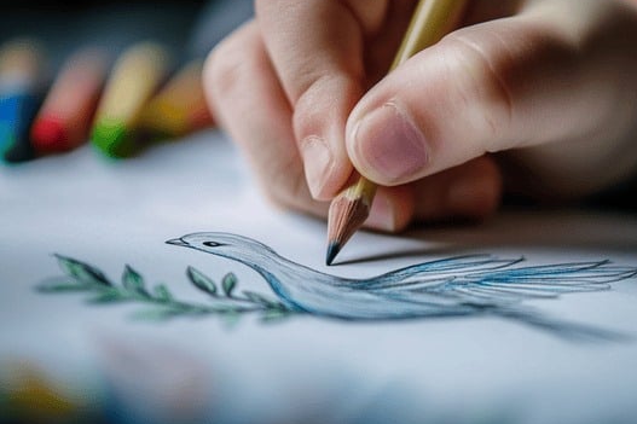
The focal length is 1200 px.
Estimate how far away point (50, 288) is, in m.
0.176
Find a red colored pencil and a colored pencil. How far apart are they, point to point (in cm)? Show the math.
Red colored pencil: at (70, 103), depth: about 31.1 cm
Colored pencil: at (128, 98), depth: about 32.1 cm
Gap across the image: about 1.3 cm
Depth gap = 32.1 - 31.1 = 1.0 cm
Total distance = sqrt(gap across the image^2 + depth gap^2) = sqrt(1.3^2 + 1.0^2) = 1.6 cm
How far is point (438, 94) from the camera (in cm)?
19.7
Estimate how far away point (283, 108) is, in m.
0.244
